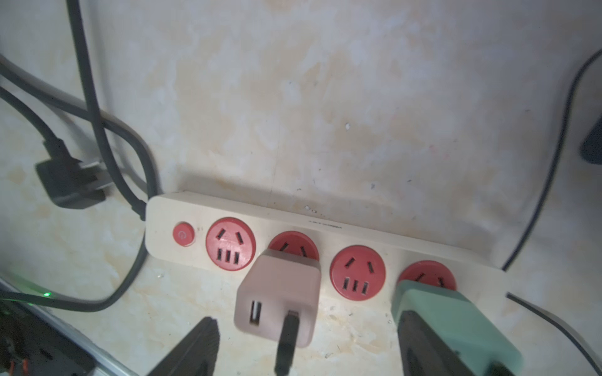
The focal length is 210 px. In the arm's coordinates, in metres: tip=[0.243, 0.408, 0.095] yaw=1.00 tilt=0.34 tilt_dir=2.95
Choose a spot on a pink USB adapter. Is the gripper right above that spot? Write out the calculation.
Pink USB adapter: at (278, 293)
Where the gripper would land: (301, 310)
Offset right in the picture ~ -0.012 m
Offset up in the picture ~ 0.005 m
Picture right, in the arm's axes = (cos(yaw), sin(yaw)) = (cos(1.00), sin(1.00)) = (0.540, 0.841)
Picture up, in the arm's axes = (-sin(yaw), cos(yaw)) = (-0.841, 0.540)
Move = offset right * picture right + offset up * picture up = -0.012 * (0.540, 0.841) + 0.005 * (-0.841, 0.540) = (-0.011, -0.007) m
Target = tip + move = (0.243, 0.408) + (-0.011, -0.007) = (0.232, 0.401) m
Distance to move = sqrt((-0.011)**2 + (-0.007)**2) = 0.013 m
Lined up (within 0.02 m)? 0.013 < 0.02, so yes
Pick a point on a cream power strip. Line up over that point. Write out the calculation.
Cream power strip: at (325, 224)
Where the gripper would land: (301, 310)
Offset right in the picture ~ 0.010 m
Offset up in the picture ~ 0.025 m
Picture right, in the arm's axes = (cos(yaw), sin(yaw)) = (cos(1.00), sin(1.00)) = (0.540, 0.841)
Picture up, in the arm's axes = (-sin(yaw), cos(yaw)) = (-0.841, 0.540)
Move = offset right * picture right + offset up * picture up = 0.010 * (0.540, 0.841) + 0.025 * (-0.841, 0.540) = (-0.016, 0.022) m
Target = tip + move = (0.243, 0.408) + (-0.016, 0.022) = (0.227, 0.430) m
Distance to move = sqrt((-0.016)**2 + 0.022**2) = 0.027 m
Already lined up (within 0.02 m)? 0.027 >= 0.02, so no
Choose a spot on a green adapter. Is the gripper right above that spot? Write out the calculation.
Green adapter: at (452, 312)
Where the gripper would land: (301, 310)
Offset right in the picture ~ 0.078 m
Offset up in the picture ~ -0.007 m
Picture right, in the arm's axes = (cos(yaw), sin(yaw)) = (cos(1.00), sin(1.00)) = (0.540, 0.841)
Picture up, in the arm's axes = (-sin(yaw), cos(yaw)) = (-0.841, 0.540)
Move = offset right * picture right + offset up * picture up = 0.078 * (0.540, 0.841) + (-0.007) * (-0.841, 0.540) = (0.048, 0.062) m
Target = tip + move = (0.243, 0.408) + (0.048, 0.062) = (0.291, 0.470) m
Distance to move = sqrt(0.048**2 + 0.062**2) = 0.078 m
Lined up (within 0.02 m)? 0.078 >= 0.02, so no
